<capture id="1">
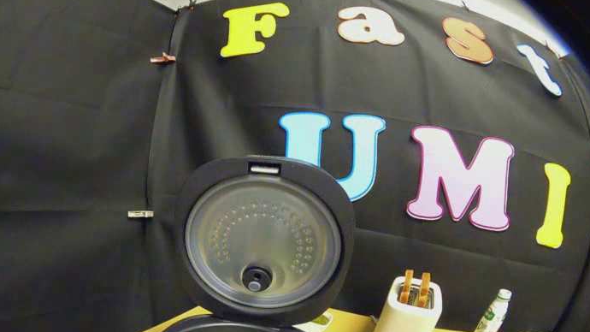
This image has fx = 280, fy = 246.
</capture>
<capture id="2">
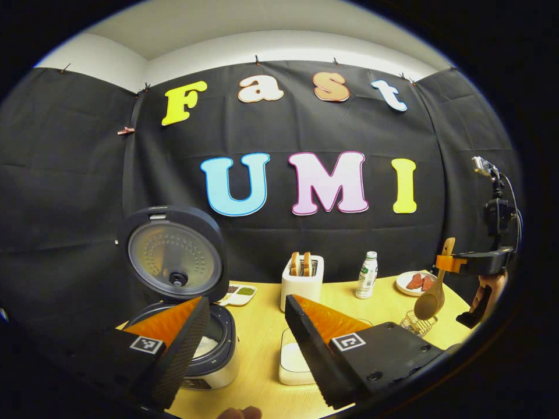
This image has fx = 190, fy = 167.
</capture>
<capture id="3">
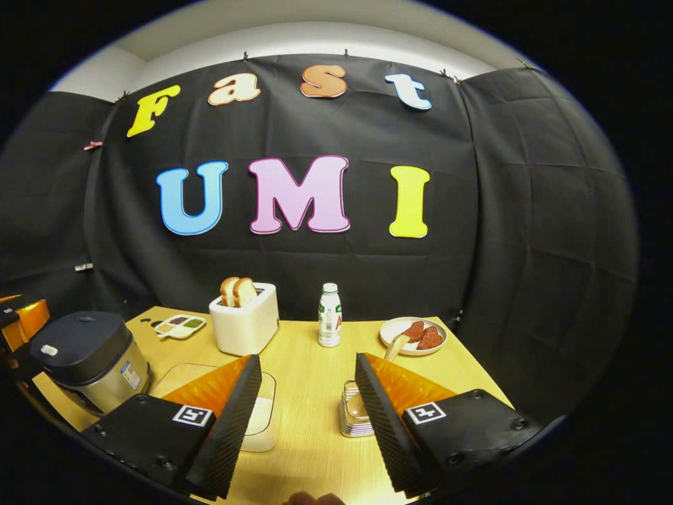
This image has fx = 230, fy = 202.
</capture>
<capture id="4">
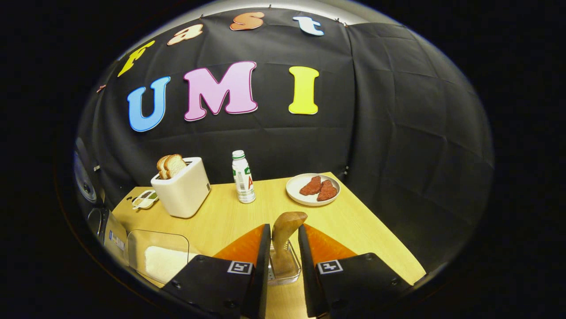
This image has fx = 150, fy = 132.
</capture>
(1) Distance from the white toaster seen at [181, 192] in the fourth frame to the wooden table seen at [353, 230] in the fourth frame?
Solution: 0.513 meters
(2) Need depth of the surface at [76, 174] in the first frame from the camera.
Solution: 0.628 meters
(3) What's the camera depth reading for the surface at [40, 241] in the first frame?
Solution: 0.479 meters
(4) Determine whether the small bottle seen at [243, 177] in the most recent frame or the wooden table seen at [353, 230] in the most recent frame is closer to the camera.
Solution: the wooden table
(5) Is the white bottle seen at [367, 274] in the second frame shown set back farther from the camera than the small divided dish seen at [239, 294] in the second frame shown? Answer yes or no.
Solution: no
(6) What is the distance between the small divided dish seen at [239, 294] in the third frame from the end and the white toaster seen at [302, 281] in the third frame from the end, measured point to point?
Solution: 0.306 meters
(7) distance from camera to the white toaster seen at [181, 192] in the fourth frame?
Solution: 0.341 meters
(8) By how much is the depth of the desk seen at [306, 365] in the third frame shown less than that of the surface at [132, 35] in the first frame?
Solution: 0.351 meters
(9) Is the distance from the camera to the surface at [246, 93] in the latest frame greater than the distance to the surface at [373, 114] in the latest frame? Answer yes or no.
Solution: no
